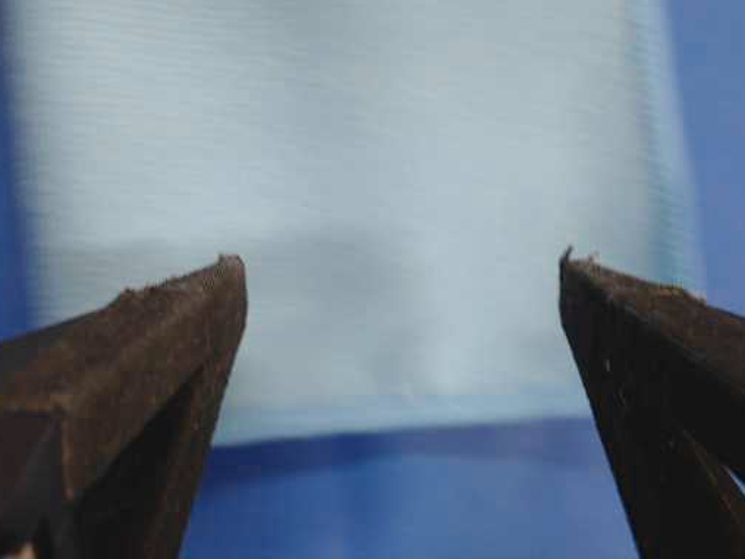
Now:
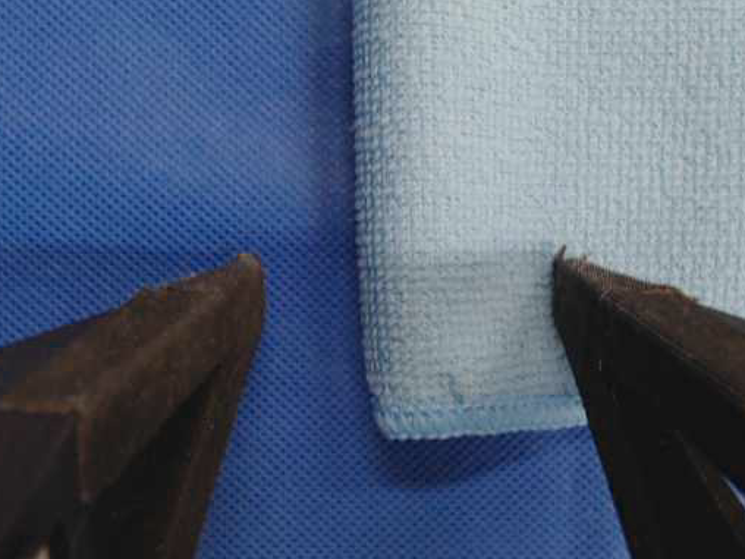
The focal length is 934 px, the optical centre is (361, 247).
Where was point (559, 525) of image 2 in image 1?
[245, 528]
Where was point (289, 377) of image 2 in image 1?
hidden
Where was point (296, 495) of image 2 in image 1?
hidden
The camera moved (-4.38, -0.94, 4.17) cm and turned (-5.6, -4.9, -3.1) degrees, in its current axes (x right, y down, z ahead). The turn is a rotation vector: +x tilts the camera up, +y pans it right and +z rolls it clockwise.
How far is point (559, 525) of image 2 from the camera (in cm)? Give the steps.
Same point in image 1: (245, 528)
Lens distortion: small
Without the rotation = (245, 528) rotated by (5.6, 4.9, 3.1) degrees = (315, 425)
Parallax in x = 315 − 559 = -244 px
Pixels from centre = 315 − 361 = -46 px
Depth = (focal length × move right − pixels from centre × move ahead) ÷ parallax = (934 × (-4.38) − (-46) × 4.17) ÷ (-244) = (-4090.92 − (-191.82)) ÷ (-244) = -3899.1 ÷ (-244) = 16.0 cm
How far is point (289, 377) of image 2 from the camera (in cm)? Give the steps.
Same point in image 1: hidden, so can't triangulate
Depth ≈ 15.5 cm
